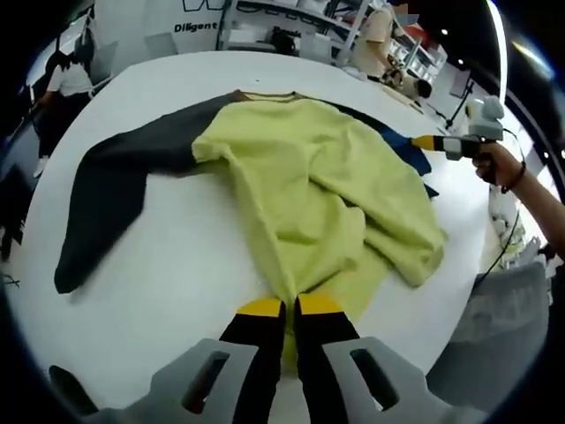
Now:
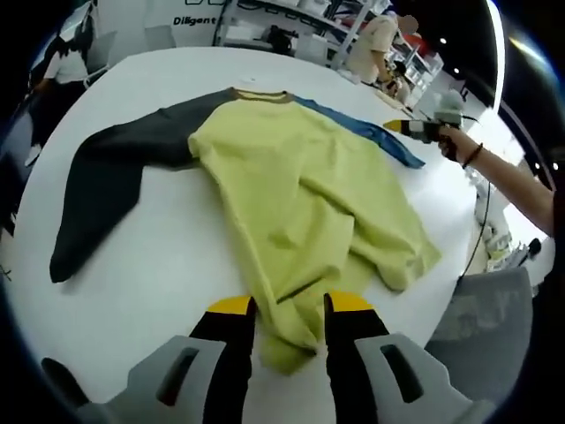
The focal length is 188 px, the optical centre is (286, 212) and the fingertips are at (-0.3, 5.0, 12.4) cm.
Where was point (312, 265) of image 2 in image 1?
[329, 260]
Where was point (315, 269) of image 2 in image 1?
[332, 264]
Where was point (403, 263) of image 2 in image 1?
[418, 258]
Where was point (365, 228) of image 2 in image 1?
[380, 224]
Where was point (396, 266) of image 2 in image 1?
[412, 261]
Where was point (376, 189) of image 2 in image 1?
[389, 184]
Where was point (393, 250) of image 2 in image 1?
[409, 245]
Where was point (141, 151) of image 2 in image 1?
[145, 158]
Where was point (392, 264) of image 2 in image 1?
[408, 259]
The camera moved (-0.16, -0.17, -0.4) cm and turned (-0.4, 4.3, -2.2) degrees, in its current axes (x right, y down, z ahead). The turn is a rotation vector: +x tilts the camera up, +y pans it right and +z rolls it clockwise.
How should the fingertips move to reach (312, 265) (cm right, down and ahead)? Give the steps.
Match in image 1: (329, 260)
Lens distortion: small
Corrected for the turn = (329, 260) rotated by (0.4, -4.3, 2.2) degrees = (313, 259)
Parallax in y = 259 − 265 = -6 px, too small to triangulate
Estimated depth ≈ 14.8 cm
Right of the camera = (x − centre x) × depth / focal length = (312 − 286) × 14.8 / 188 = 2.0 cm
Down from the camera = (y − centre y) × depth / focal length = (265 − 212) × 14.8 / 188 = 4.2 cm
From the fingertips = (right, down, depth) − fingertips = (2.0, 4.2, 14.8) − (-0.3, 5.0, 12.4) = (2.3, -0.8, 2.4) cm
Would closing now pinch that exact spot? no
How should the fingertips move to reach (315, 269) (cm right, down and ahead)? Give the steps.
Match in image 1: (332, 264)
Lens distortion: small
Corrected for the turn = (332, 264) rotated by (0.4, -4.3, 2.2) degrees = (315, 263)
Parallax in y = 263 − 269 = -6 px, too small to triangulate
Estimated depth ≈ 14.6 cm
Right of the camera ≈ 2.3 cm
Down from the camera ≈ 4.7 cm
From the fingertips = (right, down, depth) − fingertips = (2.3, 4.7, 14.6) − (-0.3, 5.0, 12.4) = (2.6, -0.3, 2.2) cm
Would closing now pinch that exact spot? no
